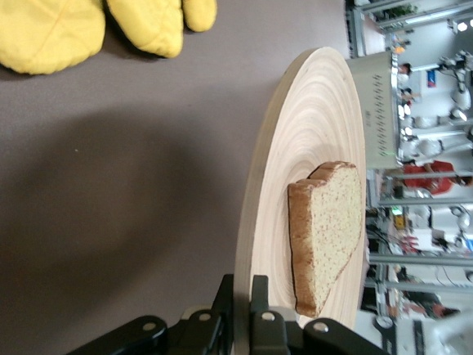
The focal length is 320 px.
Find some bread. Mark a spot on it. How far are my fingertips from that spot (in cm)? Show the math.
Where the fingertips would meet: at (244, 305), depth ≈ 16.4 cm
Bread: at (325, 210), depth ≈ 25.1 cm
Ahead = object depth − fingertip depth = 25.1 − 16.4 = 8.7 cm
Right of the fingertips ≈ 5.9 cm
Down from the fingertips ≈ -4.3 cm
Distance = √(ahead² + right² + down²) = √(8.7² + 5.9² + (-4.3)²) = 11.4 cm
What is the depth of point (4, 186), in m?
0.160
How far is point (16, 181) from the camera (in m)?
0.165
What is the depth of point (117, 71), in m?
0.227
